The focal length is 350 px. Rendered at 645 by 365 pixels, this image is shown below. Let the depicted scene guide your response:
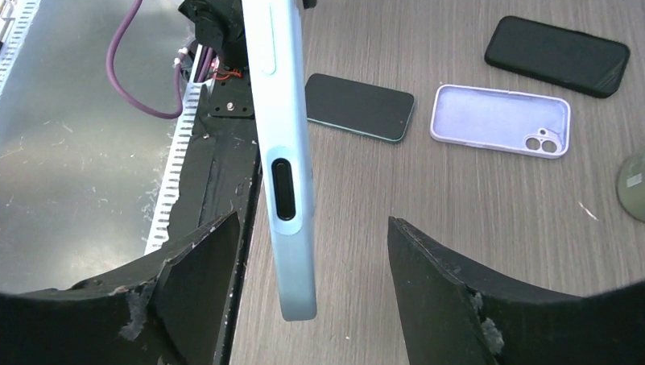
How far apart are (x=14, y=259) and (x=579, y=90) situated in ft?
2.483

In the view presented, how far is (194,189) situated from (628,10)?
0.596m

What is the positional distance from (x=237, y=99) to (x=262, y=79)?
41.4cm

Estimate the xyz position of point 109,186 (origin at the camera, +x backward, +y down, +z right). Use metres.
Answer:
(-0.476, 0.006, -0.295)

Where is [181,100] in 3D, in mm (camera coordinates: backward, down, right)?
(-499, -119, -204)

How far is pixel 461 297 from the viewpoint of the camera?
74 mm

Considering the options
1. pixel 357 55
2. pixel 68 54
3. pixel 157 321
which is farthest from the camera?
pixel 68 54

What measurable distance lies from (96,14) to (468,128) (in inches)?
24.70

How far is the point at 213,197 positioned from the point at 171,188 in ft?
0.210

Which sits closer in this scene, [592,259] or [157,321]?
[157,321]

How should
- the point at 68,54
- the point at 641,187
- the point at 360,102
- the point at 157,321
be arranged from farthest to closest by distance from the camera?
1. the point at 68,54
2. the point at 360,102
3. the point at 641,187
4. the point at 157,321

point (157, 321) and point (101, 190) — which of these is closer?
point (157, 321)

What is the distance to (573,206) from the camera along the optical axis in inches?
14.96

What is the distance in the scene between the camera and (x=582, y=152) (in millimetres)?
396

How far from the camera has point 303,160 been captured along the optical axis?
95 millimetres

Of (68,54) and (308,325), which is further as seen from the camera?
(68,54)

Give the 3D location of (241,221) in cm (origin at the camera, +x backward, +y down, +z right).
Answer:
(-43.4, 4.8, -10.2)

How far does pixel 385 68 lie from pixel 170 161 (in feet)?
1.044

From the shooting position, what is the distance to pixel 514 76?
0.437 metres

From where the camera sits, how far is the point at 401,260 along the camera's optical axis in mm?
125

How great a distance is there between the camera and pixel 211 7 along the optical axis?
0.374 metres

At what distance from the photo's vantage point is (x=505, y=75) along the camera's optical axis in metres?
0.439

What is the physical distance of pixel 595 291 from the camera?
352 mm
